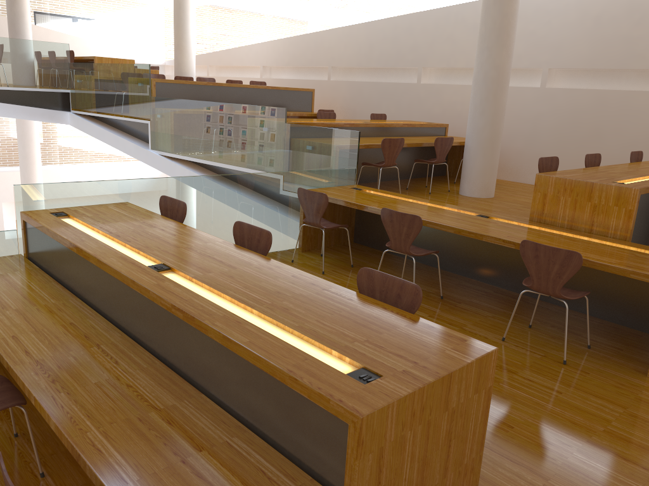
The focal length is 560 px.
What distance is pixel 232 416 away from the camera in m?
2.13

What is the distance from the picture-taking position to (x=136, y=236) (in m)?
3.36

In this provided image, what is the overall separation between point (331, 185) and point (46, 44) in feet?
21.7

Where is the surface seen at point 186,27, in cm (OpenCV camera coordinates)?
(-276, -433, 1127)

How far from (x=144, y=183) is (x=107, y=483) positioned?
9.97ft

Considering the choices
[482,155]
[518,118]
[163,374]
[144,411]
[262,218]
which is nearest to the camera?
[144,411]

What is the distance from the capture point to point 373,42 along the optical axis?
10.1m

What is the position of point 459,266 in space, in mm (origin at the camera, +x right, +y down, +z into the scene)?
(1202, 211, 4994)

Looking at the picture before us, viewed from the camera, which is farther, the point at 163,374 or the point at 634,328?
the point at 634,328

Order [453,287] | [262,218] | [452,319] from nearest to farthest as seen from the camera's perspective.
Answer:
[452,319], [453,287], [262,218]

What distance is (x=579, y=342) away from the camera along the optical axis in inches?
146

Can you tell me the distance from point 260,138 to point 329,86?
4762 millimetres

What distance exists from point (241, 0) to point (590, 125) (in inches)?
339

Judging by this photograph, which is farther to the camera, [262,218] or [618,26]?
[618,26]

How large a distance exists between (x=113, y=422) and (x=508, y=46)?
19.7ft

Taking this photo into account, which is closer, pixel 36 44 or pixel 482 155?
pixel 482 155

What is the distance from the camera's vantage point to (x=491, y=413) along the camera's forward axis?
2.80 metres

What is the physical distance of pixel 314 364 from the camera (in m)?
1.91

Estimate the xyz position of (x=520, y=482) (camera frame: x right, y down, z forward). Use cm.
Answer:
(80, 98, 230)

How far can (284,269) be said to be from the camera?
9.55 feet

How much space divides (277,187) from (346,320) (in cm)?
309

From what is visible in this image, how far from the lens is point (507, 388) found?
306 cm

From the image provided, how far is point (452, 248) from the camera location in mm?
5028
